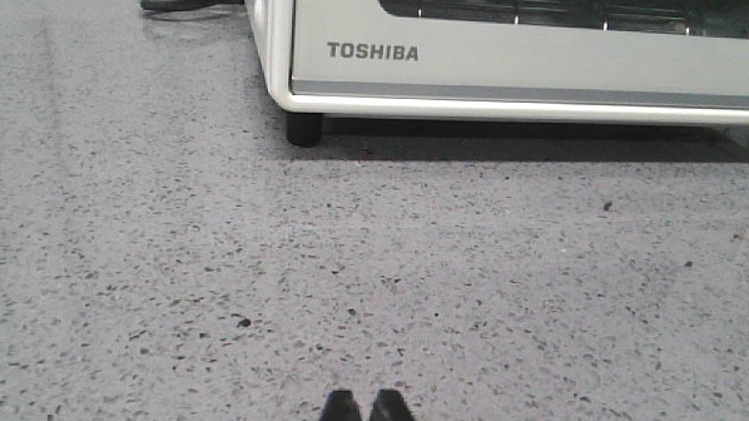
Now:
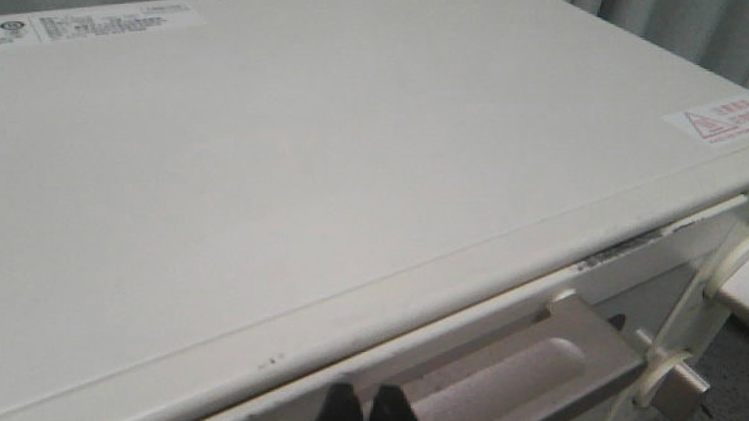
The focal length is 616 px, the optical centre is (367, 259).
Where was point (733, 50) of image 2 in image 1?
out of view
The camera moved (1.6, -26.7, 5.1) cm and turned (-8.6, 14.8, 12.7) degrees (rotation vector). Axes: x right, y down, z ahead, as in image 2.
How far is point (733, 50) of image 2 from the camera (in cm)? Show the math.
Match in image 1: out of view, so can't triangulate
Depth: about 74.3 cm
